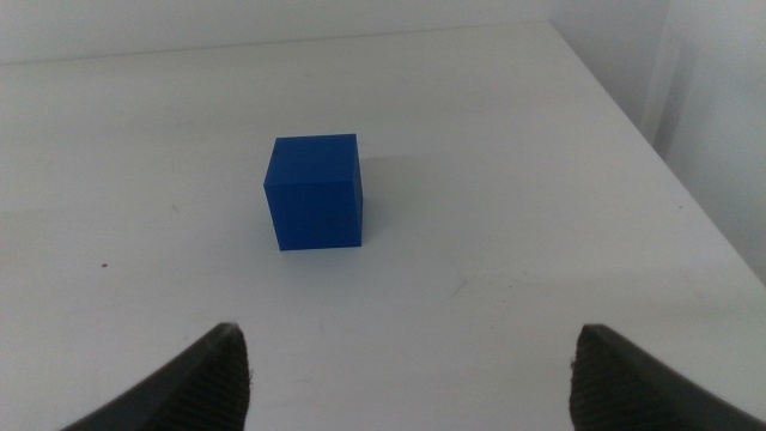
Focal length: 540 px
Input: Which direction, left or right, aligns the end effector with the blue cube? Answer in JSON.
Output: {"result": "left"}
Input: Along the tool's pointing axis, how far past the tip is the blue cube (inches)? Roughly is fine. Answer in JSON.
Output: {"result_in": 7}
